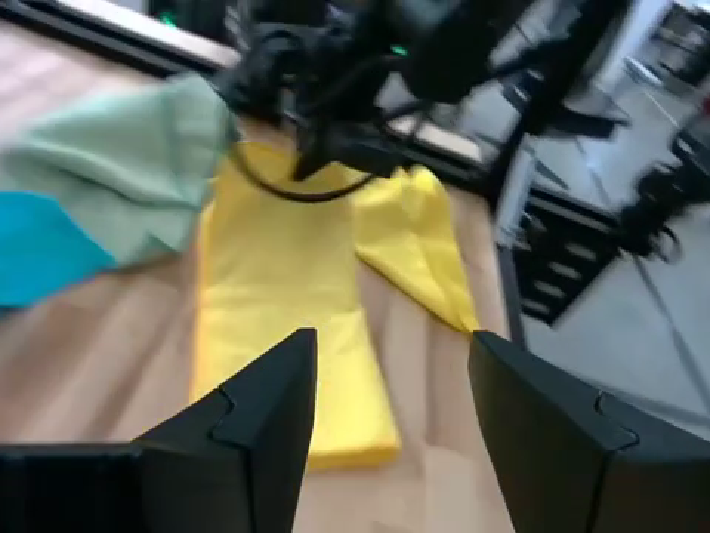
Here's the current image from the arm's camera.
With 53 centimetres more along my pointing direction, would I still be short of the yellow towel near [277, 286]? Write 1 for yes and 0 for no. 0
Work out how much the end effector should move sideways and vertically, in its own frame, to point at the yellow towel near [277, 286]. left: 8.6 centimetres, down: 10.9 centimetres
